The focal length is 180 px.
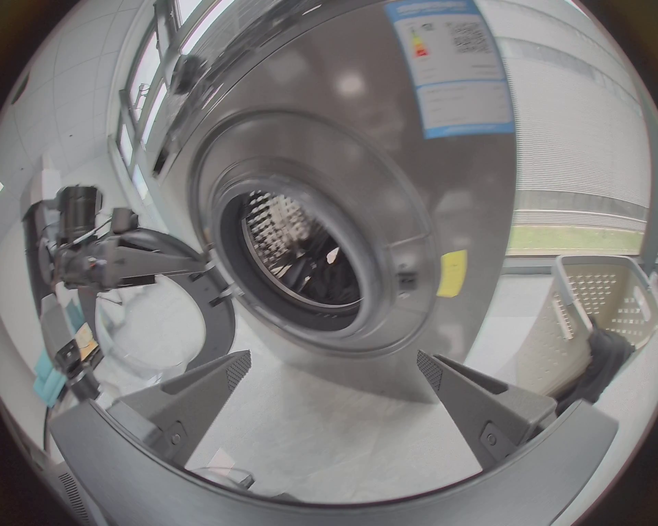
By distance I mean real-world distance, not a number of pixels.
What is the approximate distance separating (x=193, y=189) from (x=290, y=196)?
0.212 metres

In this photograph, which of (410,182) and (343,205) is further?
(343,205)

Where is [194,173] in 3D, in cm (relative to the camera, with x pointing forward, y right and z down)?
(22.3, -21.5, -14.2)

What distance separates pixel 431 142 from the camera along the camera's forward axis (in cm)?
10.0

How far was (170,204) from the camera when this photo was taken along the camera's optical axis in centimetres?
31.5

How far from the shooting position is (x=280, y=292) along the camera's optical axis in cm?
42.9

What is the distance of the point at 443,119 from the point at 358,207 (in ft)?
0.331

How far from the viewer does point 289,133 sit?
0.459ft

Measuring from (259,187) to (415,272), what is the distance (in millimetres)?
198

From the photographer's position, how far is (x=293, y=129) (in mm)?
137

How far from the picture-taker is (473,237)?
0.123m

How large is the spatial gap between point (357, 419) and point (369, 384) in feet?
0.456

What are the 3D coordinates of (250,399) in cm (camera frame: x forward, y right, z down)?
(53.5, -29.7, 51.8)

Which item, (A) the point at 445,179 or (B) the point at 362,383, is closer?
(A) the point at 445,179

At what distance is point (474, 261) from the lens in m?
0.133

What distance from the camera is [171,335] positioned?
0.906ft

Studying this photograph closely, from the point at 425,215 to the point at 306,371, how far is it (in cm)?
61.2

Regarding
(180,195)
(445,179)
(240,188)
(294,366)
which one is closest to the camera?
(445,179)

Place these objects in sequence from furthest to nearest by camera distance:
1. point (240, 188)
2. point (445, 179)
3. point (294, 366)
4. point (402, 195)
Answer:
point (294, 366)
point (240, 188)
point (402, 195)
point (445, 179)

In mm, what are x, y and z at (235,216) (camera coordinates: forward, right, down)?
(305, -176, -87)

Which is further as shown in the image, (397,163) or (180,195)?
(180,195)

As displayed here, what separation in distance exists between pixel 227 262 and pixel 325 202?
0.902 ft

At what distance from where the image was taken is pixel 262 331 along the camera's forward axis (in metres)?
0.491
